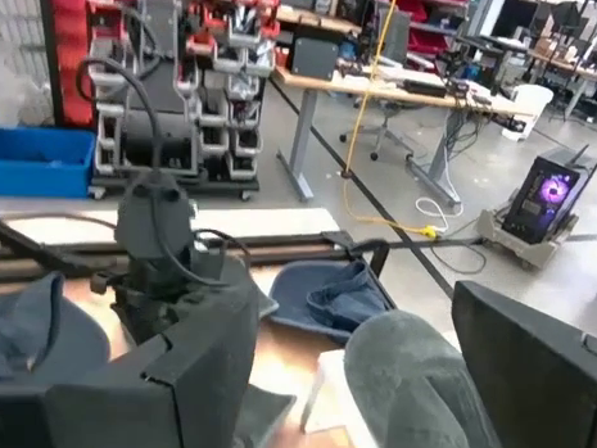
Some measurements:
Operator: what is distance of the surface at (261, 396) to the camera
Give it in cm.
Robot: 54.0 centimetres.
Operator: Please report the distance between the lens and the surface at (231, 434). Give it in cm.
Robot: 8.5 centimetres.
Operator: Which object lies further away from the lens, the surface at (500, 325) or the surface at (36, 369)?
Robot: The surface at (36, 369).
Operator: The surface at (50, 188) — depth? Give it in cm.
Robot: 215.1 centimetres.
Operator: Judging by depth only, is the surface at (419, 250) nearer to the viewer than the surface at (284, 385)? True or false?
Robot: False.
